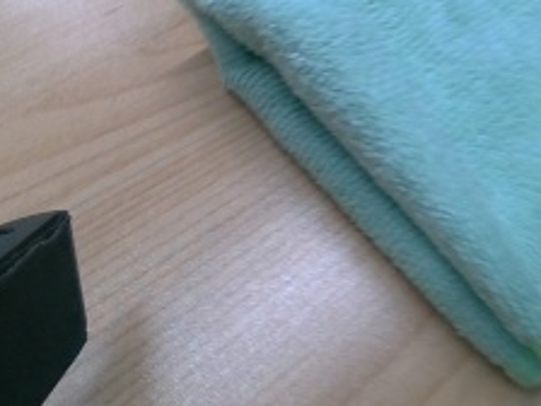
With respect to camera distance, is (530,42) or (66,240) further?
(530,42)

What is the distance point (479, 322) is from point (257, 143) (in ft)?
0.22

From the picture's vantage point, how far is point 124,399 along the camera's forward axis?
10.6 centimetres

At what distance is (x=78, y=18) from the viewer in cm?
15.6

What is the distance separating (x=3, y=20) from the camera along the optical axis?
0.16 meters

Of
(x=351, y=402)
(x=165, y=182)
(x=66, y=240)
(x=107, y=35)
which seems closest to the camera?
(x=66, y=240)

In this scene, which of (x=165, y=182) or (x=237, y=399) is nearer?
(x=237, y=399)

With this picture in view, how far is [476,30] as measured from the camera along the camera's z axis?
0.440ft

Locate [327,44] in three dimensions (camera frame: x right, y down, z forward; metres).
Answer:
(0.013, -0.036, 0.122)

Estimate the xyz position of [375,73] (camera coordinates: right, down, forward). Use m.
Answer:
(0.024, -0.030, 0.122)

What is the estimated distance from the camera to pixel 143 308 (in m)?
0.12

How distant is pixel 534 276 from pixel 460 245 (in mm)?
17

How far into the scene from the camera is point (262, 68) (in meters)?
0.14

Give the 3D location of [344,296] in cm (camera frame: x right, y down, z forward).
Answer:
(1.7, 2.1, 11.5)

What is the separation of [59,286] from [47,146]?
0.212ft

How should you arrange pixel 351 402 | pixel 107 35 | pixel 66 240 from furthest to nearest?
pixel 107 35
pixel 351 402
pixel 66 240

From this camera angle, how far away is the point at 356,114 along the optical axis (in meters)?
0.12

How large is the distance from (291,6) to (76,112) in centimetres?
6.1

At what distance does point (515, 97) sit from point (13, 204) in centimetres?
12.4

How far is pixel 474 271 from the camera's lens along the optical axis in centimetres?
10.5

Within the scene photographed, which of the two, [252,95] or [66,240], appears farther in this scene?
[252,95]

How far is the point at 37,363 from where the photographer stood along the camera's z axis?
75 millimetres

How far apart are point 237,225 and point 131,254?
2.5cm
